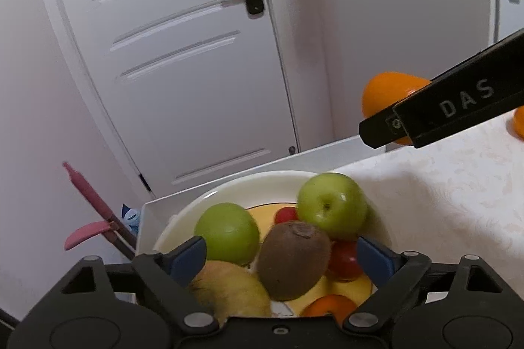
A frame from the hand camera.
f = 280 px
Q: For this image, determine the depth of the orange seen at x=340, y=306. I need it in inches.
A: 6.4 inches, roughly.
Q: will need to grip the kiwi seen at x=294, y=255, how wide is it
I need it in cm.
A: It measures about 4.5 centimetres.
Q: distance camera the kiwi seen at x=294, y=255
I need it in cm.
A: Maybe 16.8 centimetres.
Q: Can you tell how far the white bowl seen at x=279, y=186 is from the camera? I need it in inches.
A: The depth is 10.8 inches.
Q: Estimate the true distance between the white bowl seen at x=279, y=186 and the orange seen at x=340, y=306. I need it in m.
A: roughly 0.139 metres
